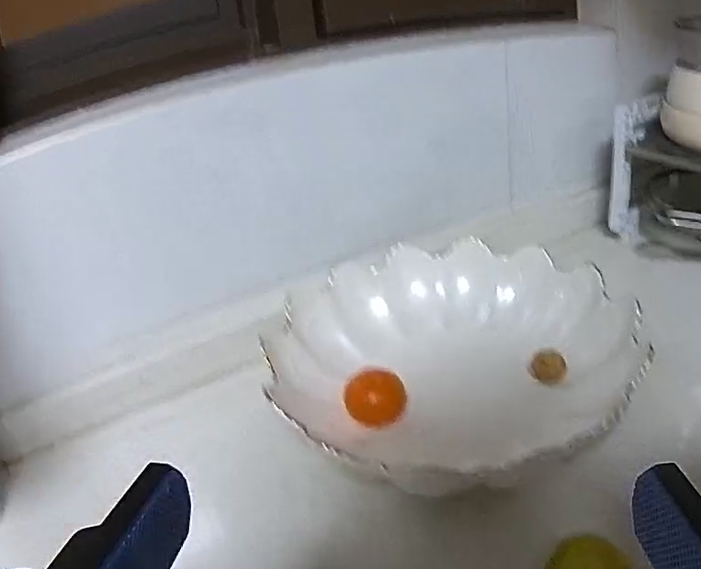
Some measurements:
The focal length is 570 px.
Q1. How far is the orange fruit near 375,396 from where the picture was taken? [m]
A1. 0.392 m

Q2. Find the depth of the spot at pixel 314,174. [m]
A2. 0.486 m

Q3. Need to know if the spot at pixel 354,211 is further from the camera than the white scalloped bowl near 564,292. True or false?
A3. true

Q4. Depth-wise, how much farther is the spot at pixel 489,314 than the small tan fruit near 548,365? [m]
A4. 0.082 m

